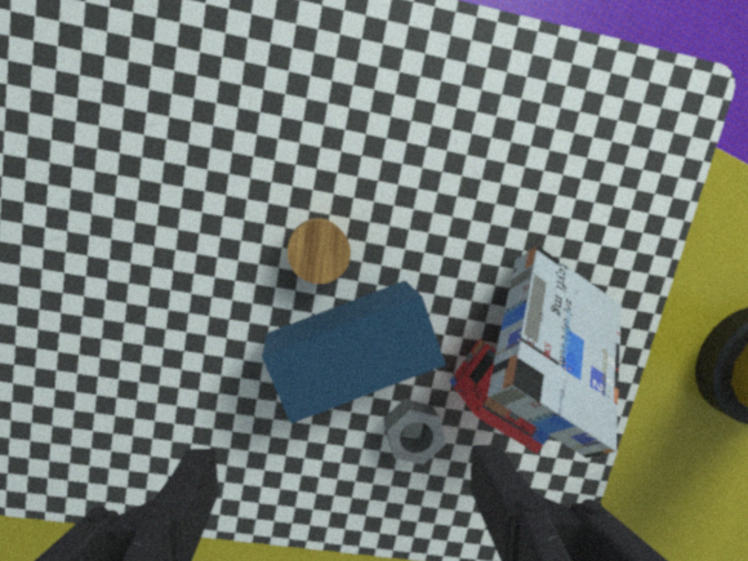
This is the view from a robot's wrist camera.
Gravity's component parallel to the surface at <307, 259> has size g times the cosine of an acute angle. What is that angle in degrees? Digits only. 90
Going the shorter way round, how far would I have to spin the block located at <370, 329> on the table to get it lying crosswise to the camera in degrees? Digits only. 20
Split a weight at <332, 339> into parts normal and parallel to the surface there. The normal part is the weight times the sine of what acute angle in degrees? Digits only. 89
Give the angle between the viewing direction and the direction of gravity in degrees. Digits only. 13
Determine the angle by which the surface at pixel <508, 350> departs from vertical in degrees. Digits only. 0
